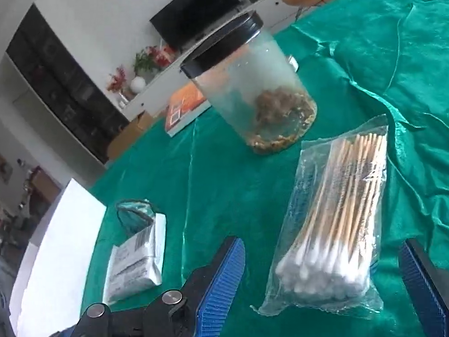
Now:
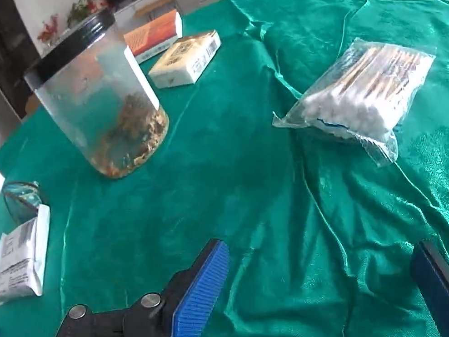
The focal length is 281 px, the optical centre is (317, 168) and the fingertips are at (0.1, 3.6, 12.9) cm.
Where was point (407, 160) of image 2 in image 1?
out of view
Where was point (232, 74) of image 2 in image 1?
[314, 87]
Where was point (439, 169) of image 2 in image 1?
out of view
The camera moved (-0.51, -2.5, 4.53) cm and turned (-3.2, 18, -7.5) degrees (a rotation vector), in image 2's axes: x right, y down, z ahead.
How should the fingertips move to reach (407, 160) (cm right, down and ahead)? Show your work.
In image 1: out of view, so can't triangulate
Depth ≈ 15.3 cm
Right of the camera ≈ 5.1 cm
Down from the camera ≈ -0.4 cm
Offset = (right, down, depth) - fingertips = (5.1, -0.4, 15.3) - (0.1, 3.6, 12.9) = (5.0, -4.0, 2.4) cm
Between the fingers? no
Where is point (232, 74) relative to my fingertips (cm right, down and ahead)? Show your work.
In image 1: (314, 87)
Lens distortion: too large to triangulate
Depth ≈ 24.4 cm
Right of the camera ≈ -7.9 cm
Down from the camera ≈ -8.8 cm
Offset = (right, down, depth) - fingertips = (-7.9, -8.8, 24.4) - (0.1, 3.6, 12.9) = (-8.0, -12.4, 11.5) cm
Between the fingers? no
